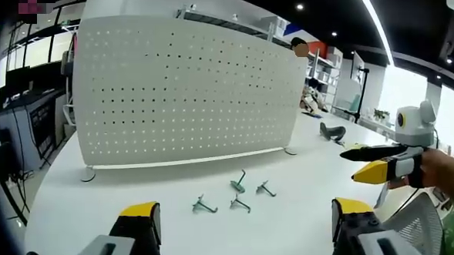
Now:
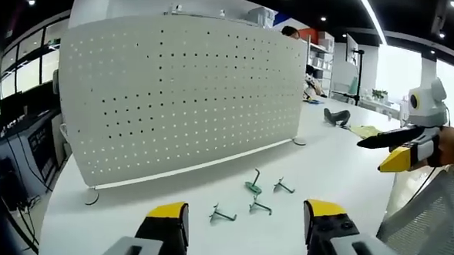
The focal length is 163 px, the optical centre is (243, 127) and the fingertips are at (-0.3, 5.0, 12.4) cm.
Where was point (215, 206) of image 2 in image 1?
[200, 197]
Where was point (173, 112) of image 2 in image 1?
[174, 108]
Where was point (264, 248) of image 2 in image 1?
[239, 241]
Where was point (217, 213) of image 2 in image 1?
[200, 203]
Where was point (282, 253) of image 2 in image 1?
[259, 248]
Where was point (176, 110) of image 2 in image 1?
[177, 107]
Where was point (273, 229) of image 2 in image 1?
[251, 225]
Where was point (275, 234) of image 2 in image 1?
[253, 231]
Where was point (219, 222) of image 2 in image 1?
[200, 212]
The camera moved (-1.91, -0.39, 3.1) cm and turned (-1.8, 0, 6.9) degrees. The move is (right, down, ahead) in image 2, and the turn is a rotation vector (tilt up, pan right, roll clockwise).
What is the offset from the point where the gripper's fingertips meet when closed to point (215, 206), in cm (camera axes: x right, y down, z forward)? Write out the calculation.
Same point in image 1: (200, 197)
Lens distortion: small
With the camera's turn undone = (200, 197) rotated by (1.8, 0, -6.9) degrees = (209, 196)
Parallax in y = 196 - 206 = -10 px
Pixels from centre = 196 - 127 = 69 px
Depth = (focal length · move down - pixels from centre · move ahead) / parallax = (163 · (-0.39) - 69 · 3.1) / (-10) = (-63.57 - 213.9) / (-10) = -277.47 / (-10) = 27.7 cm
Right of the camera ≈ -5.2 cm
Down from the camera ≈ 14.9 cm
Offset = (right, down, depth) - fingertips = (-5.2, 14.9, 27.7) - (-0.3, 5.0, 12.4) = (-4.9, 9.9, 15.3) cm
Between the fingers? no
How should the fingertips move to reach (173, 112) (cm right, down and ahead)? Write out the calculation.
Same point in image 1: (174, 108)
Lens distortion: small
With the camera's turn undone = (174, 108) rotated by (1.8, 0, -6.9) degrees = (172, 111)
Parallax in x = 172 - 173 = -1 px, too small to triangulate
Depth ≈ 33.2 cm
Right of the camera ≈ -15.2 cm
Down from the camera ≈ -3.3 cm
Offset = (right, down, depth) - fingertips = (-15.2, -3.3, 33.2) - (-0.3, 5.0, 12.4) = (-14.9, -8.3, 20.8) cm
Between the fingers? no
